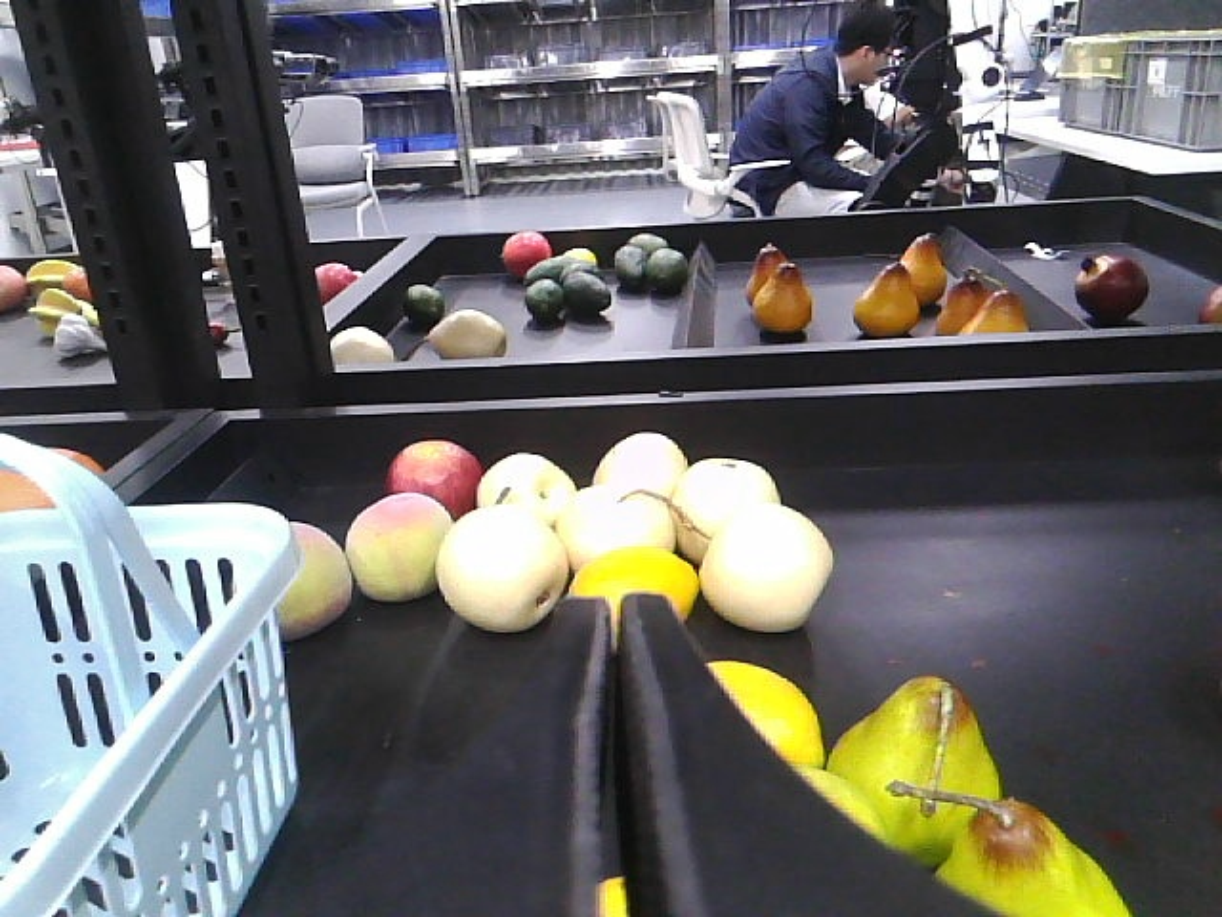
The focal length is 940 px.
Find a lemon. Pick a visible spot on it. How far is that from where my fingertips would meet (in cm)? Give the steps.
Where the fingertips would meet: pixel (609, 667), depth: about 12.0 cm
Lemon: pixel (774, 705), depth: about 45.4 cm
Forward = object depth - fingertip depth = 45.4 - 12.0 = 33.4 cm
Right of the fingertips: about 7.9 cm
Down from the fingertips: about 10.1 cm
Distance = sqrt(forward^2 + right^2 + down^2) = sqrt(33.4^2 + 7.9^2 + 10.1^2) = 35.8 cm
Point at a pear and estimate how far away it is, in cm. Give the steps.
Location: (884, 310)
Opposite edges: (868, 284), (911, 327)
Apparent size = sqrt((911 - 868)^2 + (327 - 284)^2) = 61 px
Real size: about 7.3 cm
Depth = focal length * real size / apparent size = 940 * 7.3 / 61 = 112.5 cm
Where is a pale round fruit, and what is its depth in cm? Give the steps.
Location: (766, 568)
Opposite edges: (738, 623), (794, 510)
Apparent size = sqrt((794 - 738)^2 + (623 - 510)^2) = 126 px
Real size: about 7.9 cm
Depth = focal length * real size / apparent size = 940 * 7.9 / 126 = 58.9 cm
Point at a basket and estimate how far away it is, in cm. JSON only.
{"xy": [149, 768], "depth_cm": 31.8}
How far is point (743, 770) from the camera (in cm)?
7.8
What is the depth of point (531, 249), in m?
1.51
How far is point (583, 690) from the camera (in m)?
0.09
